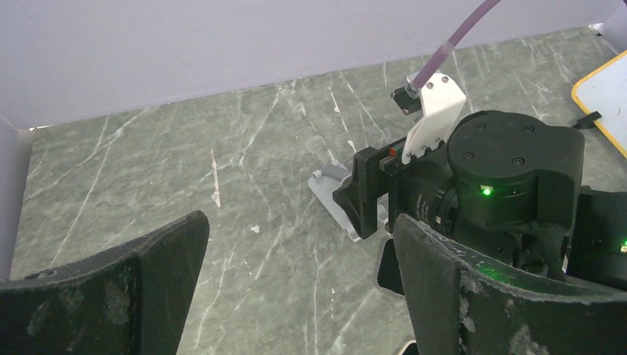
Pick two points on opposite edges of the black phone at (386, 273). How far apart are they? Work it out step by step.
Real size ≈ 6.4 cm
Opposite edges: (381, 244), (390, 291)
Size in pixels = sqrt((390 - 381)^2 + (291 - 244)^2) = 48 px
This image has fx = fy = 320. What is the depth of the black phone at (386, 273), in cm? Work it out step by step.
Depth = focal length * real size / size in pixels = 320 * 6.4 / 48 = 42.7 cm
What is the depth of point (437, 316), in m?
0.097
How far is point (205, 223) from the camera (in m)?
0.146
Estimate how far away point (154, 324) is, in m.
0.098
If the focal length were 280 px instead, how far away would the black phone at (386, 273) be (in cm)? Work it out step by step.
Depth = focal length * real size / size in pixels = 280 * 6.4 / 48 = 37.3 cm
